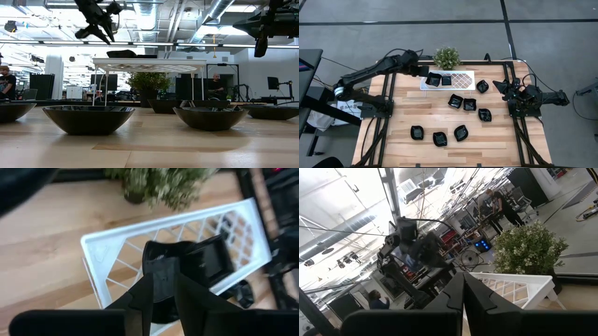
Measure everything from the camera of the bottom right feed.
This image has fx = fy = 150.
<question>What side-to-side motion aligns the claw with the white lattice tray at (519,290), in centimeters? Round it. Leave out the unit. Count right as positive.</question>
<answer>12</answer>
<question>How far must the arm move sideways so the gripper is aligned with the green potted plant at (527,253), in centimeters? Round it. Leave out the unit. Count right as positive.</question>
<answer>18</answer>
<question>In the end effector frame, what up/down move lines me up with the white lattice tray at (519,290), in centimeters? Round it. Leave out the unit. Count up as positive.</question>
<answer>-11</answer>
